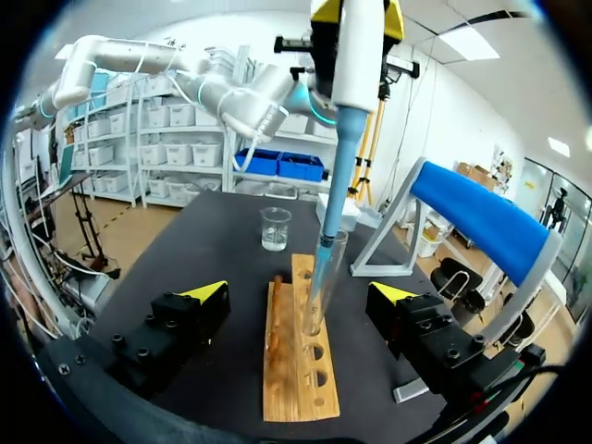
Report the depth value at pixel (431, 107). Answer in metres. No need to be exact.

1.99 m

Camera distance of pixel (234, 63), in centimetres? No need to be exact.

151 cm

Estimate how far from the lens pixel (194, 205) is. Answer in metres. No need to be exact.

0.57 m

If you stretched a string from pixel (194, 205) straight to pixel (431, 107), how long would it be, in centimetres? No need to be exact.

304 cm

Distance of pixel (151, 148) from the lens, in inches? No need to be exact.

61 in

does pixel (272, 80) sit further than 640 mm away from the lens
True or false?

false

